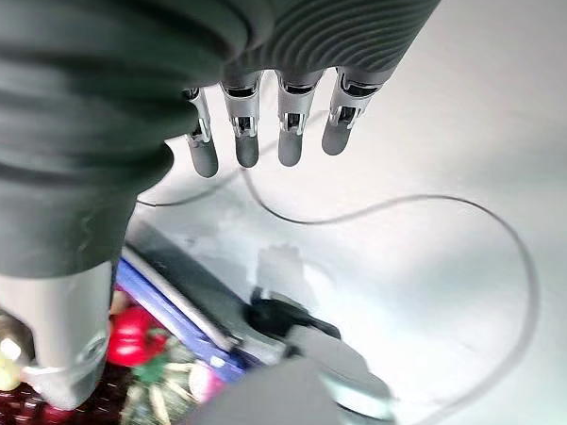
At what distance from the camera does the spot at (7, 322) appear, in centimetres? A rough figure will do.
about 8 centimetres

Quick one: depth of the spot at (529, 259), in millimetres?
about 640 millimetres

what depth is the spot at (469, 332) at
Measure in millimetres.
about 609 millimetres

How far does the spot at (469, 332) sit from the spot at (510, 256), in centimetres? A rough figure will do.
about 18 centimetres

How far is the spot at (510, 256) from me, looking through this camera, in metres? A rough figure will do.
about 0.64 metres

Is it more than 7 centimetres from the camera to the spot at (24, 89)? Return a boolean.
false

